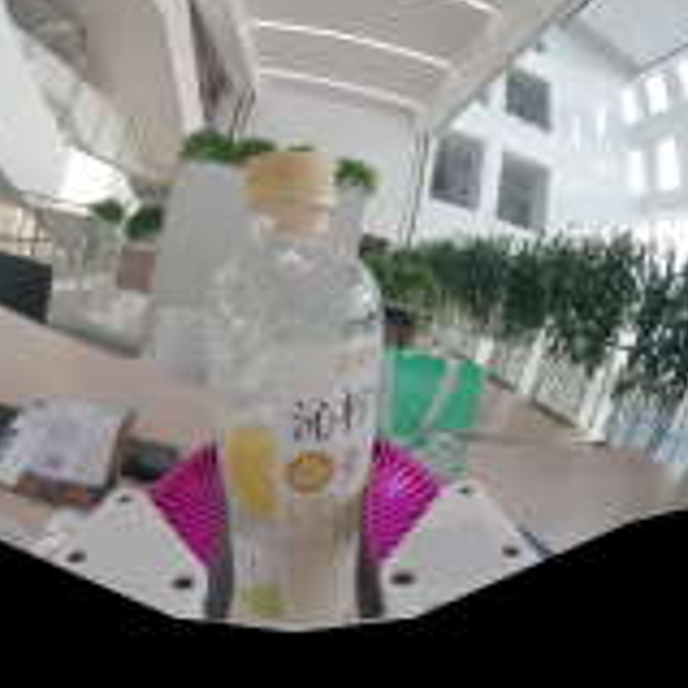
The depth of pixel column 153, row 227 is 2.85 m.
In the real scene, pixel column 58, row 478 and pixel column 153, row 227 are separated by 3.03 m, point to point.
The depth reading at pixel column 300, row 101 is 7.42 m.
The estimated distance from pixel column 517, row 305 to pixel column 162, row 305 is 3.27 m.
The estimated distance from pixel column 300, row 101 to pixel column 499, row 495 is 9.01 m.
